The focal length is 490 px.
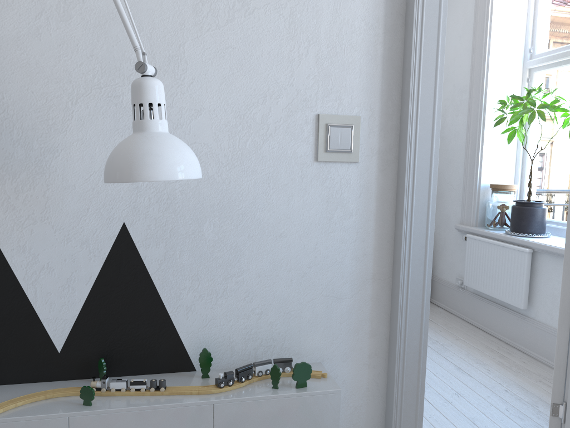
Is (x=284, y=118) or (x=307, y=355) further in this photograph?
(x=307, y=355)

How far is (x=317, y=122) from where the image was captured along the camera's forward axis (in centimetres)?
136

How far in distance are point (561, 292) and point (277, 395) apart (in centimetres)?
127

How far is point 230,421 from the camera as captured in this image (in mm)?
1210

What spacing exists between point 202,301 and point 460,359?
2299 mm

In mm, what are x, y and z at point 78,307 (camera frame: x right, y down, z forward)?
(-529, 230, 1267)

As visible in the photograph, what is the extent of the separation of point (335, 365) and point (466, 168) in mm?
2884

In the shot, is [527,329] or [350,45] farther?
[527,329]

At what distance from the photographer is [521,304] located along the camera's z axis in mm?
3199

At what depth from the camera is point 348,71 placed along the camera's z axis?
136cm

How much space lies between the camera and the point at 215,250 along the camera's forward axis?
52.4 inches

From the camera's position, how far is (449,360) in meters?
3.08

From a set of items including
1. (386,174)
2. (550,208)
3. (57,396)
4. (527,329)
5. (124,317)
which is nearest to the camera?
(57,396)

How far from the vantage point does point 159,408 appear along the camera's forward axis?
3.83 feet

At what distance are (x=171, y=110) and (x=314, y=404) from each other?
0.84m

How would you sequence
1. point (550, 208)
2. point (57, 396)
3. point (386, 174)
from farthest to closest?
point (550, 208) > point (386, 174) > point (57, 396)

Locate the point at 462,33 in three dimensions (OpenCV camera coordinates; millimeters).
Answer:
(1428, -1482, 3962)

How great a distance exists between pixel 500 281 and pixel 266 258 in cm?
257

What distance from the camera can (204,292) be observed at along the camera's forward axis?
1337mm

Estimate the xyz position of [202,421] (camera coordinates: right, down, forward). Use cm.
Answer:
(-20, 49, 119)

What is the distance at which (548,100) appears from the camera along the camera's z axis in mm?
3559

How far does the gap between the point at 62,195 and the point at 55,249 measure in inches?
5.4

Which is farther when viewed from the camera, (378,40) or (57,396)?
(378,40)
